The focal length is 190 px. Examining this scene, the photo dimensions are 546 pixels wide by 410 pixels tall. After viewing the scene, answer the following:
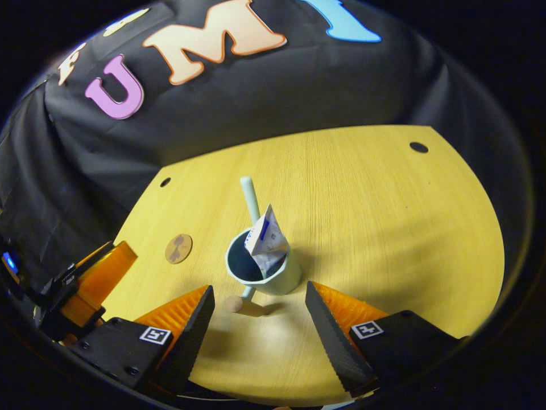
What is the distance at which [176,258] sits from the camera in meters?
0.352

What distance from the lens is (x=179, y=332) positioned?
64mm

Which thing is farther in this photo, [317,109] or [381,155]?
[317,109]

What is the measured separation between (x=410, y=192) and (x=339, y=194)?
15.5 centimetres

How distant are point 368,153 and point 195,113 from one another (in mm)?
525

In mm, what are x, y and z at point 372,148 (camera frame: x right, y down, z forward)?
(263, -167, 408)

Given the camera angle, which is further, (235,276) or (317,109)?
(317,109)

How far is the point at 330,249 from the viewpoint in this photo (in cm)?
27.6

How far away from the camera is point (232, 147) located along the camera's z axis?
632 mm

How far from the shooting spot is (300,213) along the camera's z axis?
13.55 inches

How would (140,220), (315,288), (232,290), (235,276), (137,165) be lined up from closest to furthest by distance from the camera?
(315,288)
(235,276)
(232,290)
(140,220)
(137,165)

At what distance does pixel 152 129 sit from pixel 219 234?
1.751 feet

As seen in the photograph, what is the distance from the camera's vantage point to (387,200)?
0.298 metres

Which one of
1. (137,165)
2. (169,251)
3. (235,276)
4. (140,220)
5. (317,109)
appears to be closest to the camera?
(235,276)

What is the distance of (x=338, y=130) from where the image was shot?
50.9 centimetres

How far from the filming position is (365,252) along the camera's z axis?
25.0 cm

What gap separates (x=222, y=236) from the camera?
363mm

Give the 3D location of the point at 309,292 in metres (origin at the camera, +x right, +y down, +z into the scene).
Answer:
(0.032, 0.083, 0.134)

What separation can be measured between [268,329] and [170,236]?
35.2cm

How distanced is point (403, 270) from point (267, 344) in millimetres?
234

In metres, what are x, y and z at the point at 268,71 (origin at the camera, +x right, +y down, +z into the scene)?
(-0.001, -0.403, 0.360)

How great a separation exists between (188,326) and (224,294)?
22.1 cm

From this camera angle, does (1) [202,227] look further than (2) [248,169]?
No
